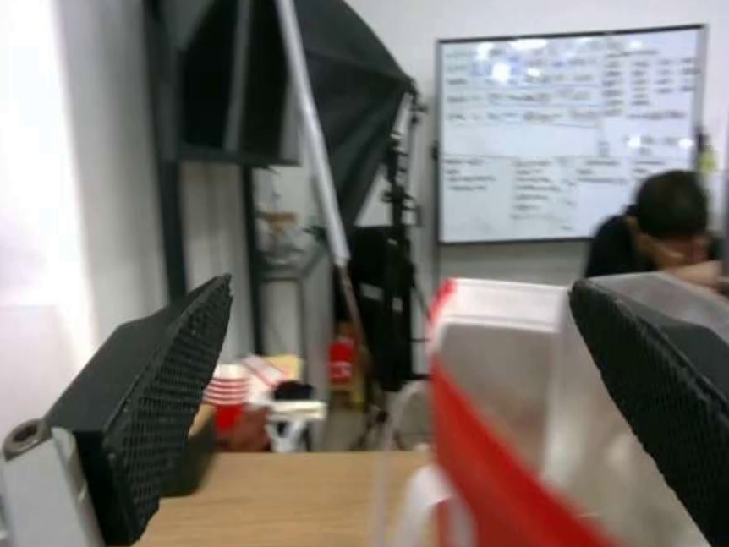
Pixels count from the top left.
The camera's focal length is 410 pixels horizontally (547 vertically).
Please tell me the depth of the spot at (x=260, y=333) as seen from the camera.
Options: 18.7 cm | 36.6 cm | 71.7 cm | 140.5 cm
140.5 cm
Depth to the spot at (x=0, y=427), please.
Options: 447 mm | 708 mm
708 mm
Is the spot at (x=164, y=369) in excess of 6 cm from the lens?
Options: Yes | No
Yes
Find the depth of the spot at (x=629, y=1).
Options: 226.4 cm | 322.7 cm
226.4 cm
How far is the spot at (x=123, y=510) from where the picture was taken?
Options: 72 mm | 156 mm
72 mm
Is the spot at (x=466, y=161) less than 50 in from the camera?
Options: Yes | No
No
